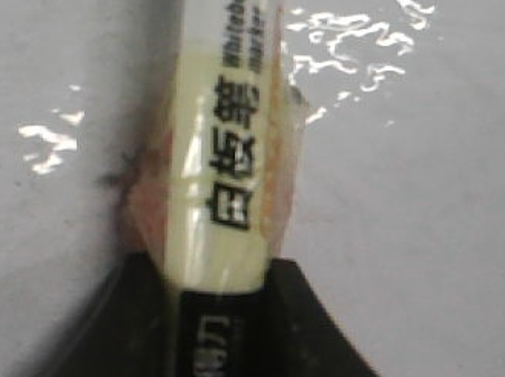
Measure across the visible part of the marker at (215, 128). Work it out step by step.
Physical span: about 1.3 cm
Edges: (172, 126), (273, 133)
Span in the image = sqrt((273 - 172)^2 + (133 - 126)^2) = 101 px
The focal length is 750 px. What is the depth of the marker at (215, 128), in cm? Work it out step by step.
Depth = focal length * physical span / span in the image = 750 * 1.3 / 101 = 9.7 cm
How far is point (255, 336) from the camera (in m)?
0.098
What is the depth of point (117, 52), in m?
0.116
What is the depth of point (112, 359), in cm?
8.3
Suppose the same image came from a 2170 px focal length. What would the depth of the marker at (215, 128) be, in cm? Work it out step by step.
Depth = focal length * physical span / span in the image = 2170 * 1.3 / 101 = 27.9 cm
